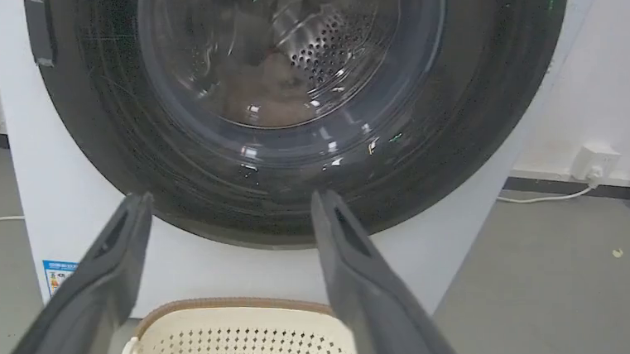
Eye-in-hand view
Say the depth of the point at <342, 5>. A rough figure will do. 45 centimeters
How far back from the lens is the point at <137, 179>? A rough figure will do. 44 centimeters
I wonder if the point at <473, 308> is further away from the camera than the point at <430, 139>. yes
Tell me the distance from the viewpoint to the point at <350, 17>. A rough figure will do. 46 centimeters
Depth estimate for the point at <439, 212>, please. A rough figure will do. 57 centimeters
